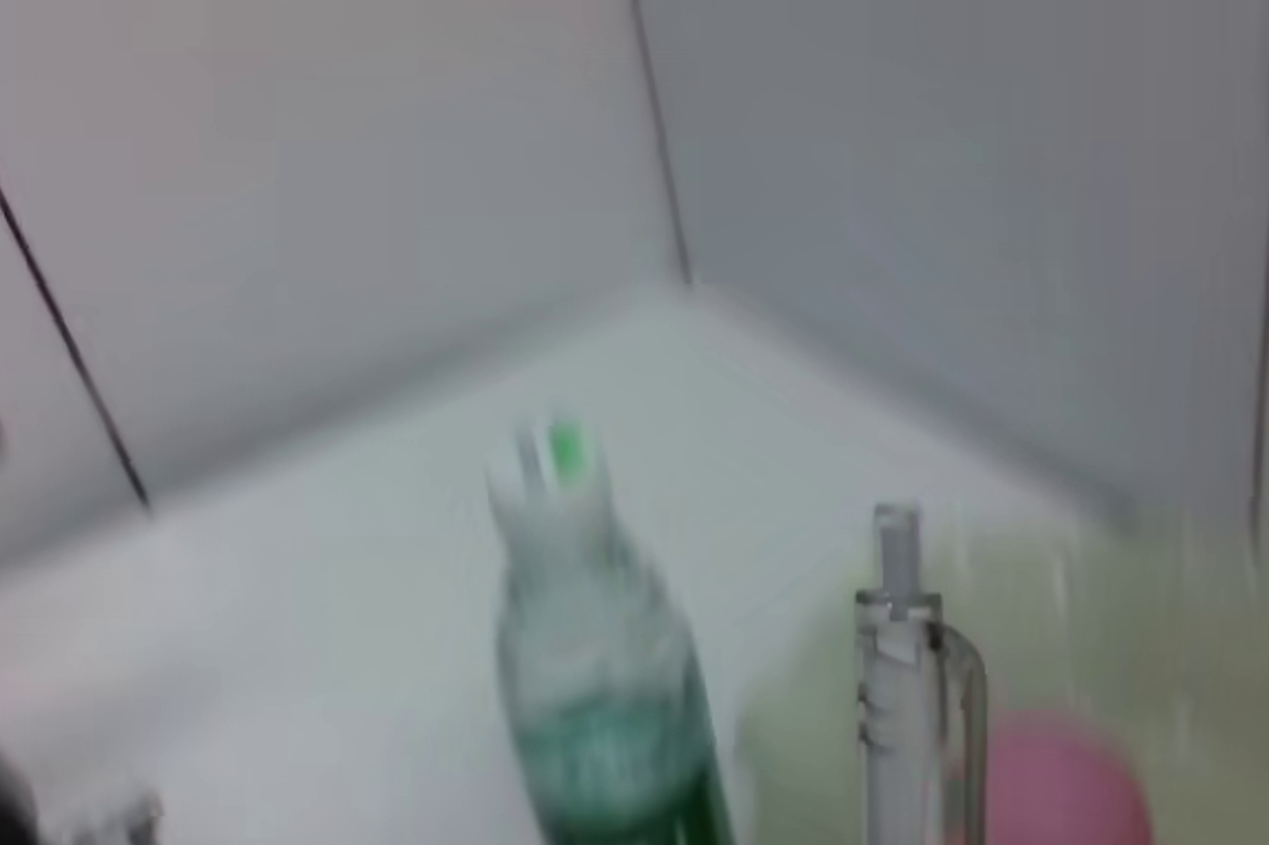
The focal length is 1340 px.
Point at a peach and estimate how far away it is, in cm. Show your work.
Location: (1059, 835)
Endpoints: (988, 839), (1152, 839)
Size in pixels = 1152 - 988 = 164 px
Physical size ≈ 4.8 cm
Distance = focal length * physical size / size in pixels = 1340 * 4.8 / 164 = 39.2 cm
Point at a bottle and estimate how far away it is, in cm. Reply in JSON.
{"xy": [617, 755], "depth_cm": 37.0}
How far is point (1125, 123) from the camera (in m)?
0.471
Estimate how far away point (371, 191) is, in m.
0.748
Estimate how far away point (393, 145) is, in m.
0.740
